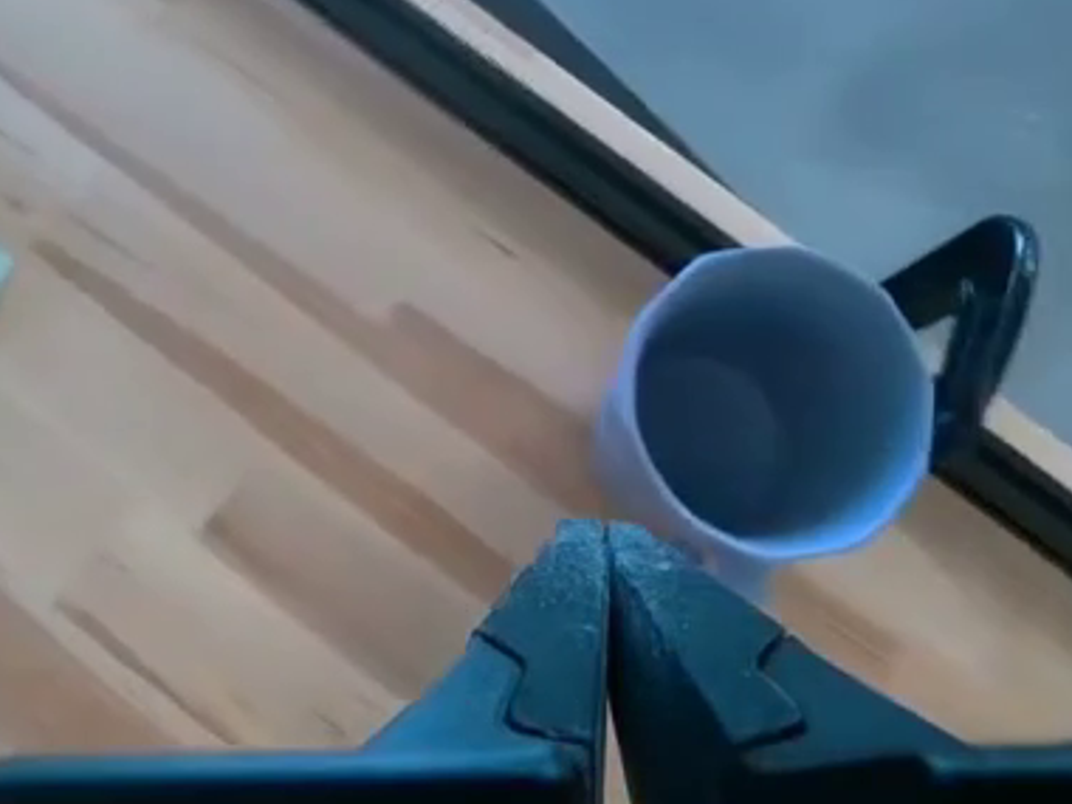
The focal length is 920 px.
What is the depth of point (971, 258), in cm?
35.3
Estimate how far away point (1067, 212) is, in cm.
130.2
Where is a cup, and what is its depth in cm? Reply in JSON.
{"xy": [777, 427], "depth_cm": 33.0}
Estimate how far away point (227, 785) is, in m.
0.035
